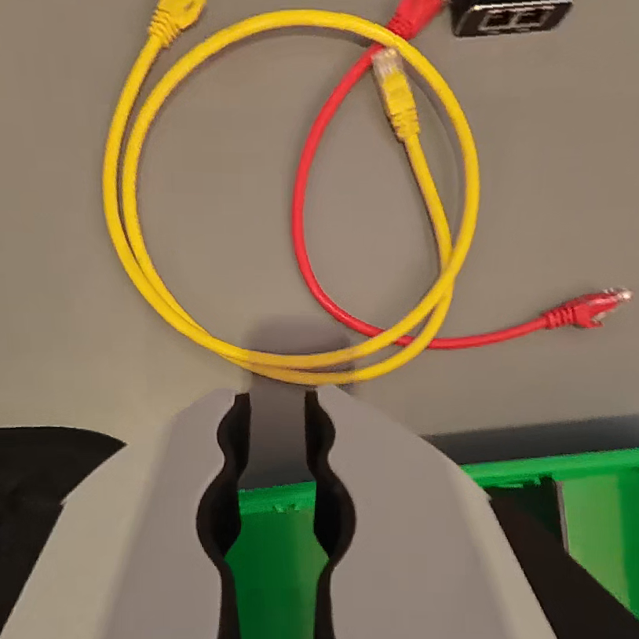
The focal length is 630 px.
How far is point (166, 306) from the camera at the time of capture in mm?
283

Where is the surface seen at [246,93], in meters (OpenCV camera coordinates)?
(-0.036, -0.101, 0.320)

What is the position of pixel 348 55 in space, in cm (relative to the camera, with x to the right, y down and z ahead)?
(1.2, -12.0, 33.3)

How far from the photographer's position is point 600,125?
346mm

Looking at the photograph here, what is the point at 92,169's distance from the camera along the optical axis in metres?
0.301

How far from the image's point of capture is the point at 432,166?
12.88 inches

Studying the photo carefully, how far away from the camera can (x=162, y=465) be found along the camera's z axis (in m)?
0.100

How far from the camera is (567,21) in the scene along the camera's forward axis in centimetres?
35.5

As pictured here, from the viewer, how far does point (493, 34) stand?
0.347 m

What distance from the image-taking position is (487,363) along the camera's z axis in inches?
12.24

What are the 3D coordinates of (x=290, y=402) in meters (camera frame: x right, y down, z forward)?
(-0.015, 0.042, 0.292)

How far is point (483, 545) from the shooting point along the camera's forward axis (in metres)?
0.085
